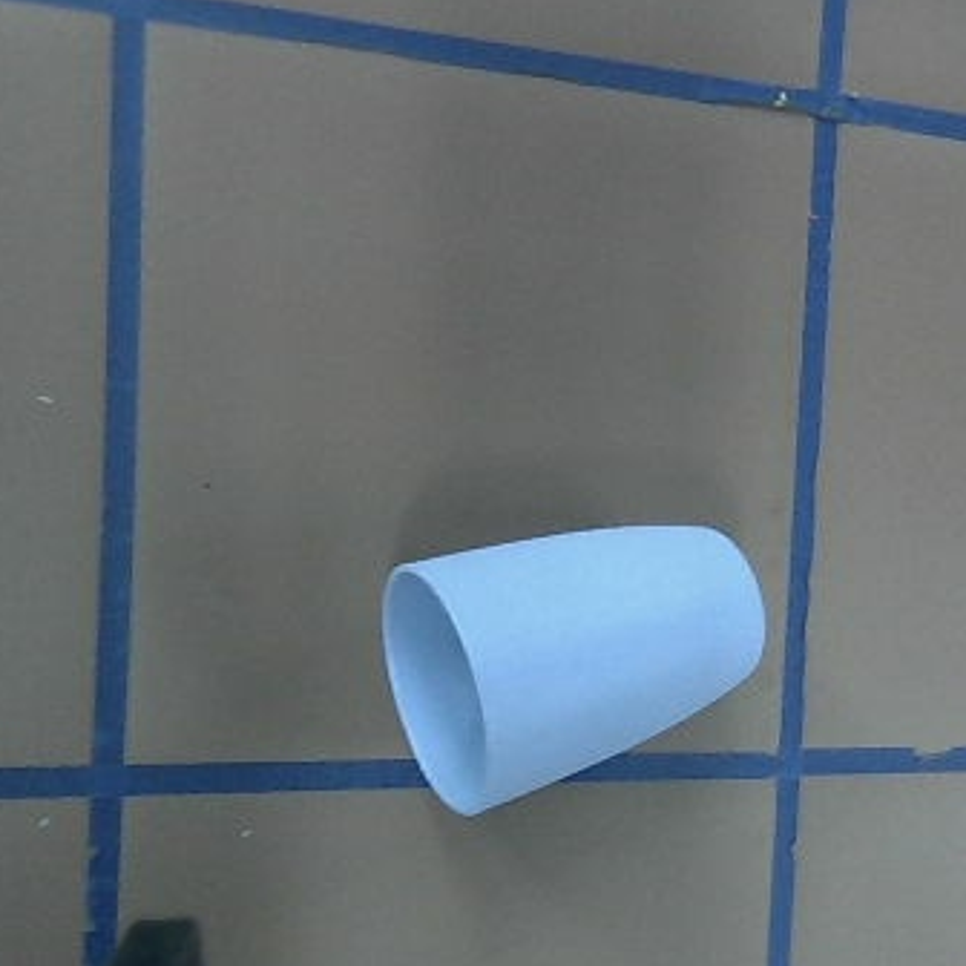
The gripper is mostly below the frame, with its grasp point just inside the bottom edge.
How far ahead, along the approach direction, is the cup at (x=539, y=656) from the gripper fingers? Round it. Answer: Approximately 22 centimetres.
